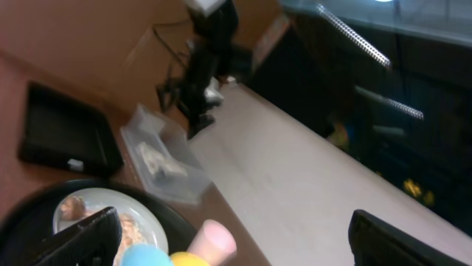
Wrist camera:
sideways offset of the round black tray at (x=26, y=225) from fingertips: 0.273 metres left
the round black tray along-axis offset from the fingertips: 0.158 metres
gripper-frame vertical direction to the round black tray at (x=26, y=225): down
